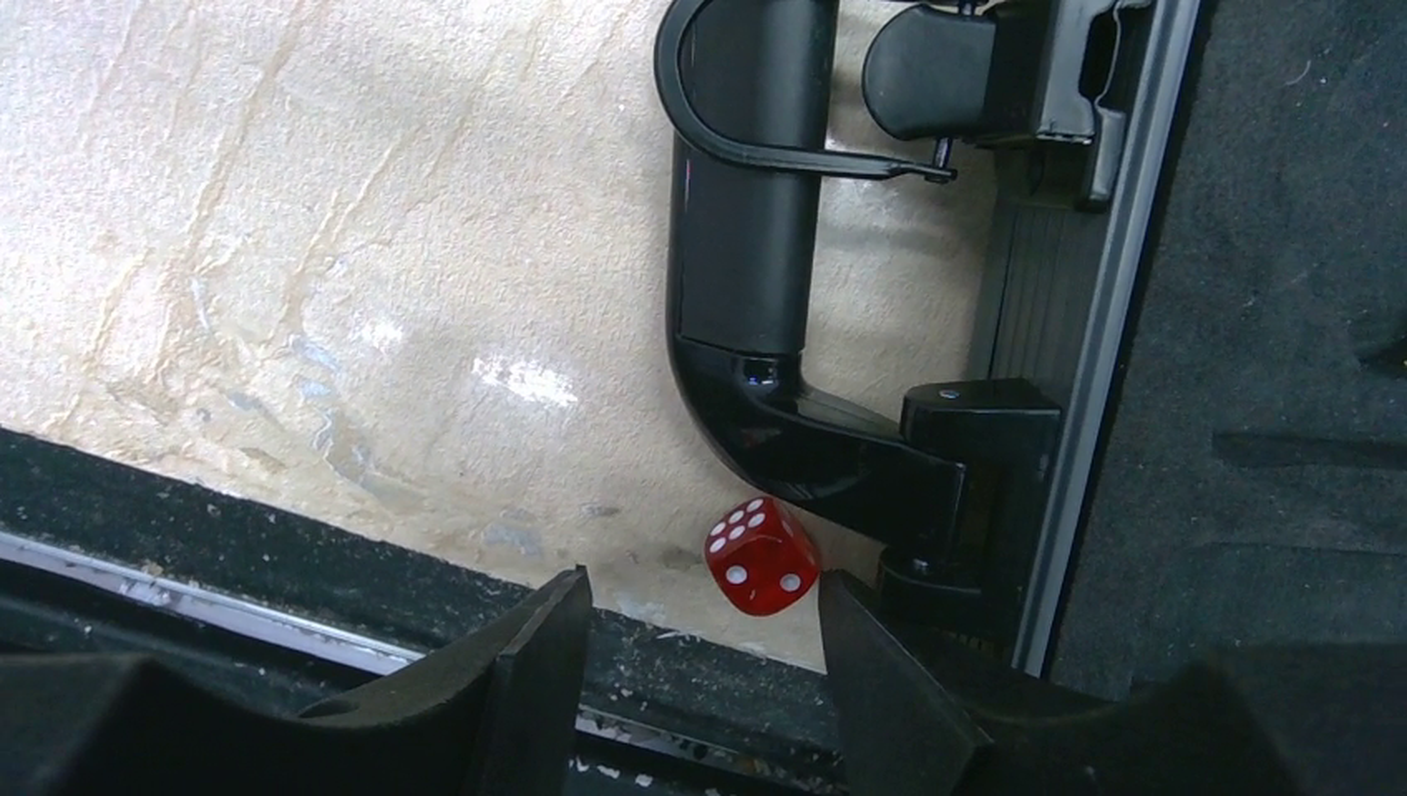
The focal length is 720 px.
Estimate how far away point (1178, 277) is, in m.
0.09
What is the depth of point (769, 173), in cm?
11.3
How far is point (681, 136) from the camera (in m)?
0.11
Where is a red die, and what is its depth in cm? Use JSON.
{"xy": [759, 551], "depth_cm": 14.8}
